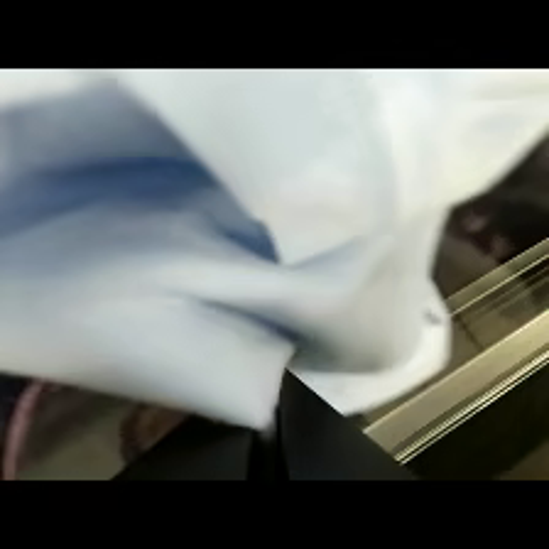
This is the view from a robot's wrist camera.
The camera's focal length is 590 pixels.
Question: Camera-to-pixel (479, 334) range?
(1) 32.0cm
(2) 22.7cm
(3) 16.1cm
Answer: 1

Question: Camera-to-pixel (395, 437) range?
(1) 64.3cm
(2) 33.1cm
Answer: 2

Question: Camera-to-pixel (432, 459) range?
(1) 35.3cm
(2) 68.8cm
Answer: 1

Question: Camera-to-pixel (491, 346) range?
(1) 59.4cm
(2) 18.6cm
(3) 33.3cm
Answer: 3

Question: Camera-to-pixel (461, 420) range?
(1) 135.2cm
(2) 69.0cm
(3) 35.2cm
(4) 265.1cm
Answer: 3

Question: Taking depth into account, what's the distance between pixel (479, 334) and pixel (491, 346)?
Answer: 1.9cm

